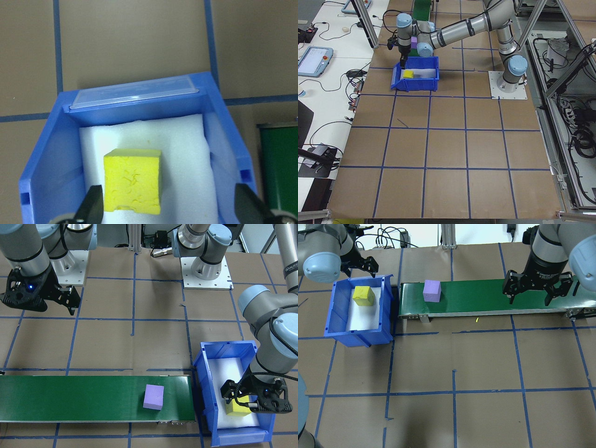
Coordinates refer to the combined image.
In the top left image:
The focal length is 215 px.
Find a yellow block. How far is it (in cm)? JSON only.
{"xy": [133, 179], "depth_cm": 22.7}
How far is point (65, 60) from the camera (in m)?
0.34
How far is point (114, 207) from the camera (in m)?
0.23
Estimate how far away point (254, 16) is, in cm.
31.3
